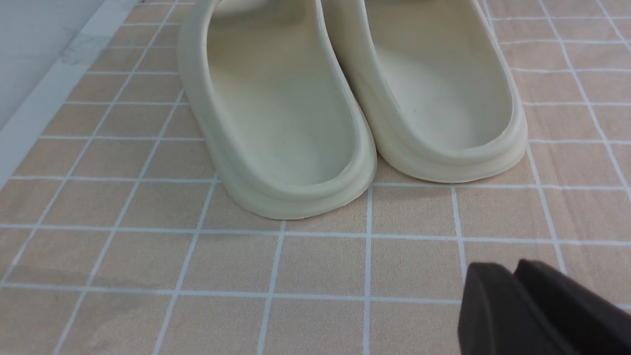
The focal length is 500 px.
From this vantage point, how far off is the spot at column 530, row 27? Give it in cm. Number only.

42.1

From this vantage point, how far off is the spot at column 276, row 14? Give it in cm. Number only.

41.4

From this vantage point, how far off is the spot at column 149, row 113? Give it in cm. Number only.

37.4

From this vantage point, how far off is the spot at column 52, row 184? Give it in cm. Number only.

32.8

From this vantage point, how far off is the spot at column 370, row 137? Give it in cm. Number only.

30.2

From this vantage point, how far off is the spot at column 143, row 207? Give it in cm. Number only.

30.8

